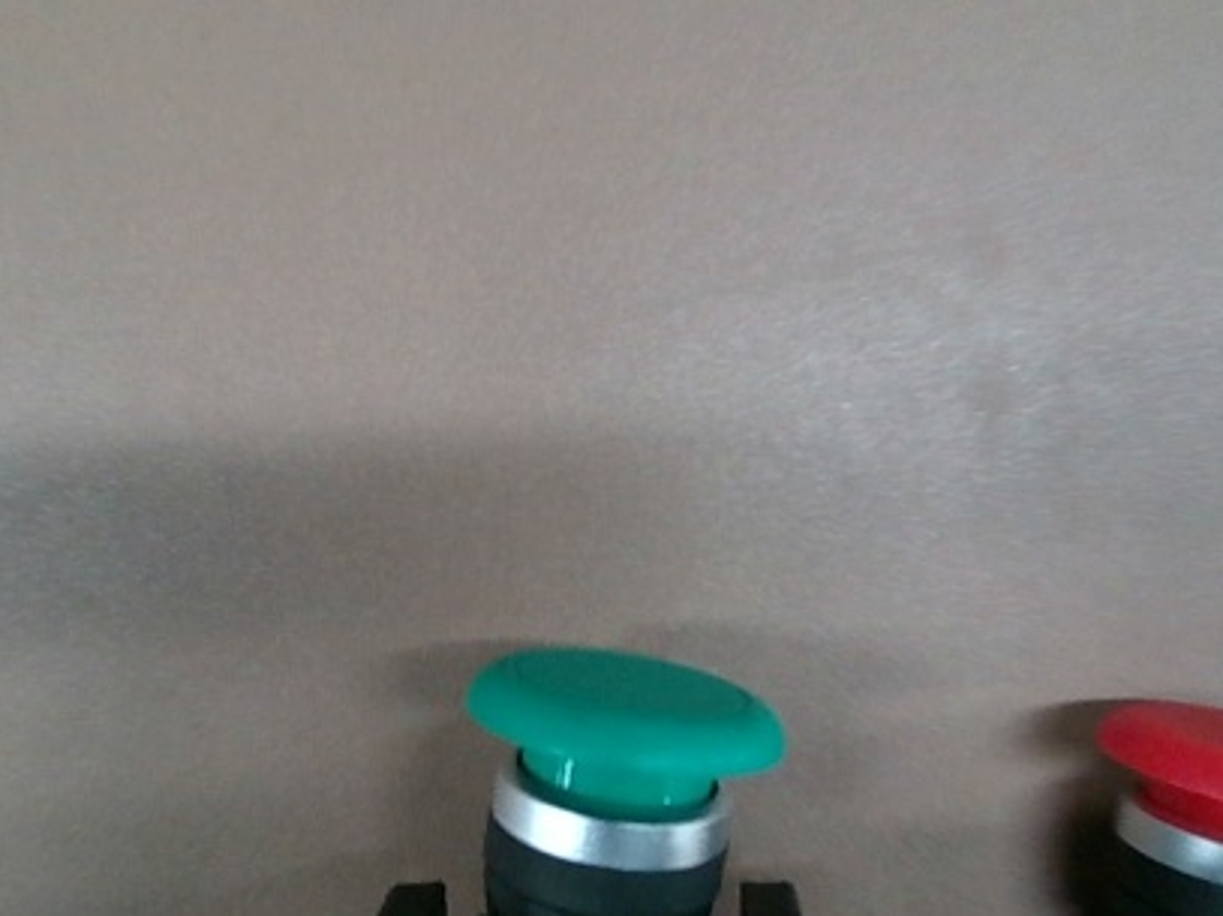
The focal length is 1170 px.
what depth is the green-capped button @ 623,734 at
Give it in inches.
Close to 5.4 in.

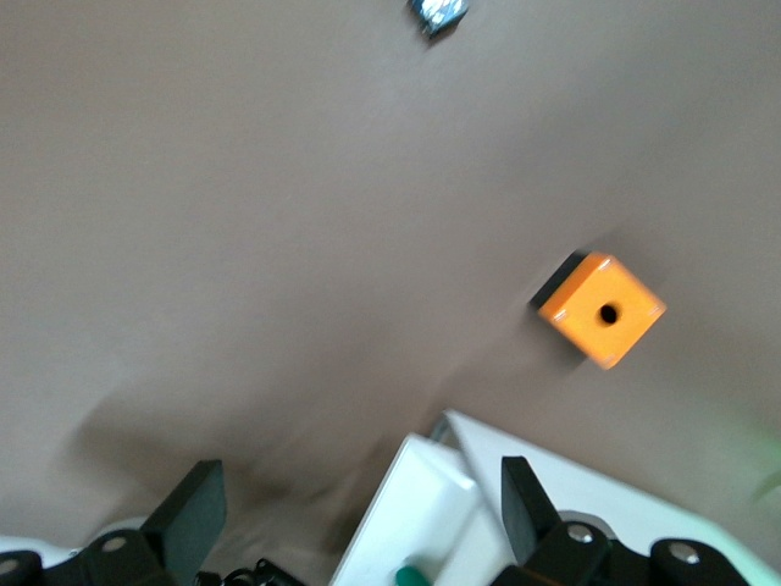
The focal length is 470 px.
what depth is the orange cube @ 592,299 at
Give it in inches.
Close to 16.4 in.

